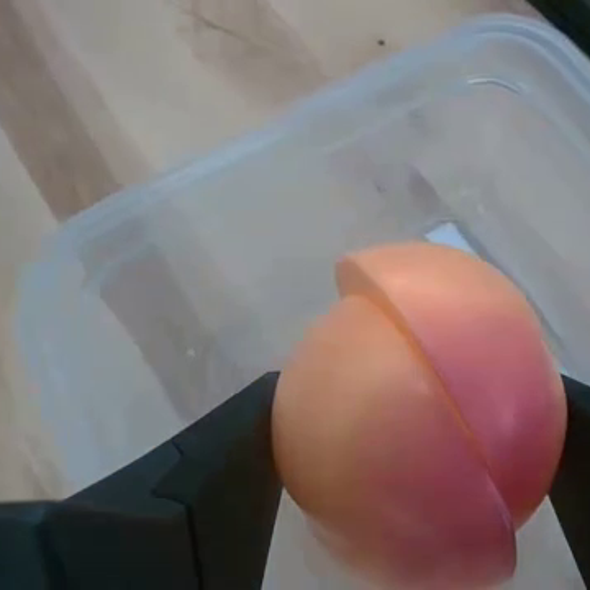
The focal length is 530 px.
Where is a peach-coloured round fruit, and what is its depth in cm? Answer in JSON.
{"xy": [418, 412], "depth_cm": 7.3}
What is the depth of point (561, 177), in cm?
21.5
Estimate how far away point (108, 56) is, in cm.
24.3
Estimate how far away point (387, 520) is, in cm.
7.4
